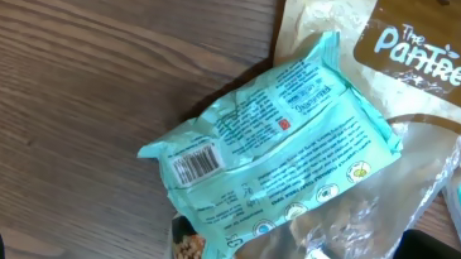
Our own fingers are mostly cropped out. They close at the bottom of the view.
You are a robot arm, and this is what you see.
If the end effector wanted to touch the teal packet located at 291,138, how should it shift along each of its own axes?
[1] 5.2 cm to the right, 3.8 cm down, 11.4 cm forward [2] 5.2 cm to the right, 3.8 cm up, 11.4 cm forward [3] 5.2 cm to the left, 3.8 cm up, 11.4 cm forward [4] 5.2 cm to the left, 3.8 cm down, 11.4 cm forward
[1]
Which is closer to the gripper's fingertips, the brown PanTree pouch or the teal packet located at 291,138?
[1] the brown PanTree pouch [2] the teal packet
[2]
